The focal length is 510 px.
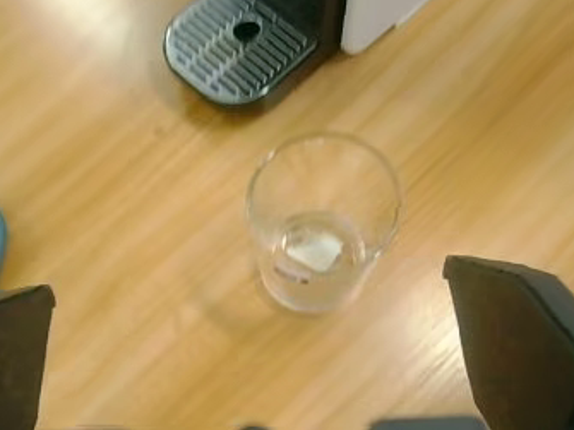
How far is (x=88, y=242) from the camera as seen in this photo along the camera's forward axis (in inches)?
12.64

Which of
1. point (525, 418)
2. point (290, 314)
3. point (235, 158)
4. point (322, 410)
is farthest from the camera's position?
point (235, 158)

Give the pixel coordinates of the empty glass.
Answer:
(324, 221)

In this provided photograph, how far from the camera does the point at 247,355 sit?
0.955ft

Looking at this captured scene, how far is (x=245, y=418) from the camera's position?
10.83 inches

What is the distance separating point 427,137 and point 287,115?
9.3 centimetres

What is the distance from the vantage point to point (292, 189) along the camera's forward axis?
1.067ft

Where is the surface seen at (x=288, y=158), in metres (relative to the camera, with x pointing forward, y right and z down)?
(0.263, 0.000, -0.027)

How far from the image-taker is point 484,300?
10.5cm

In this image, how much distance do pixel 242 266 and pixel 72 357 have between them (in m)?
0.117

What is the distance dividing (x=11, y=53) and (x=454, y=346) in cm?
36.2

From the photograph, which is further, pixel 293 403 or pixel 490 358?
pixel 293 403

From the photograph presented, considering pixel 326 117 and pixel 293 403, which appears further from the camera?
pixel 326 117

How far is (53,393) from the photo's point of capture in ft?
0.918

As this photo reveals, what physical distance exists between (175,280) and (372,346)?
12.7cm

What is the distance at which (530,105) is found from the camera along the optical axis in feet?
1.194

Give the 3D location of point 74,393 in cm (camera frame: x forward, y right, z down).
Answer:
(27.9, -12.6, 10.3)

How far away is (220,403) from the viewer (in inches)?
10.96
